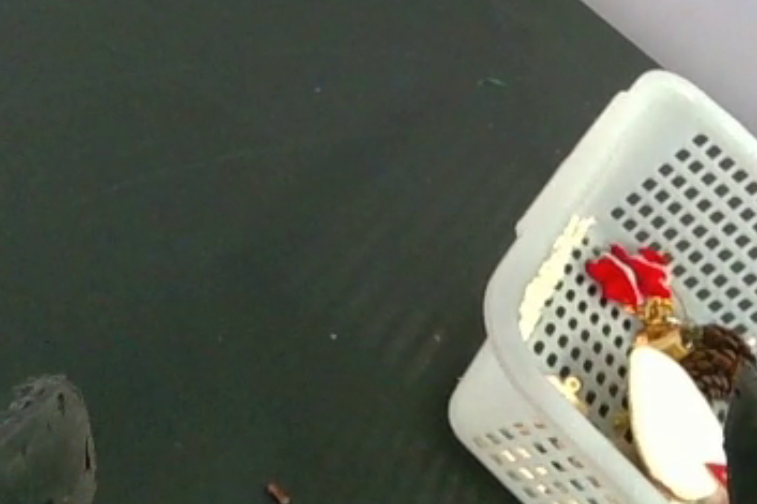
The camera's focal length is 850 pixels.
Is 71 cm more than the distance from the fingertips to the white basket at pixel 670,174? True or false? True
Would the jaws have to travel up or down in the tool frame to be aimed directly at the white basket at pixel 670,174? Down
